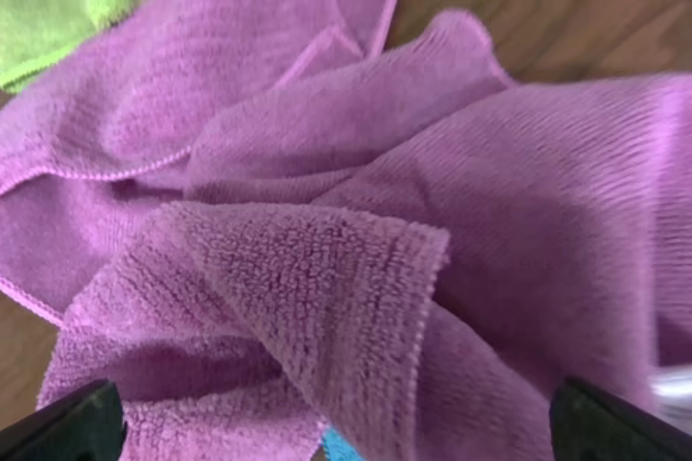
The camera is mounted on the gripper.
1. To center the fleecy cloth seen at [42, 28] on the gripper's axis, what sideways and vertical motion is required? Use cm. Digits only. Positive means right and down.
-16.0, -7.9
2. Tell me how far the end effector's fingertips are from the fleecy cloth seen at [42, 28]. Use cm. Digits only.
26.9
